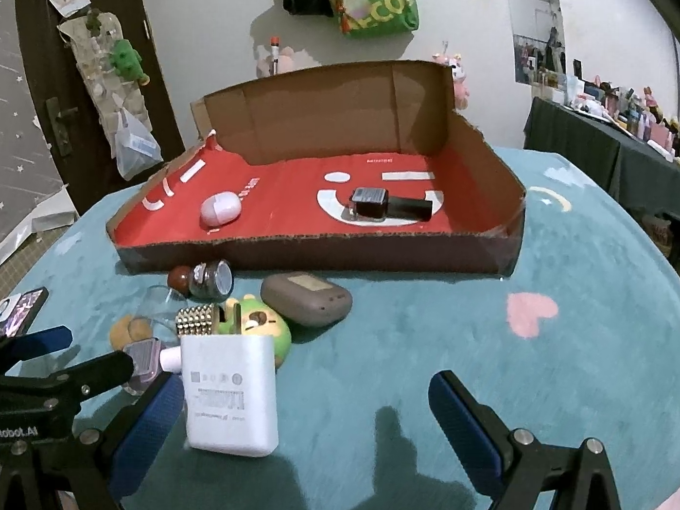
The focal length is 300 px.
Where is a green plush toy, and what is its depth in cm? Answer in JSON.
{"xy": [259, 318], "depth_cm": 16.4}
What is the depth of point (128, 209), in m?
0.271
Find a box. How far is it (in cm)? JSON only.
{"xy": [292, 142], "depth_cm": 40.6}
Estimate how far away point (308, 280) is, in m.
0.188
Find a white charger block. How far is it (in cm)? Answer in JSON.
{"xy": [227, 371], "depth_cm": 12.8}
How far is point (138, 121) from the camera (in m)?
1.002
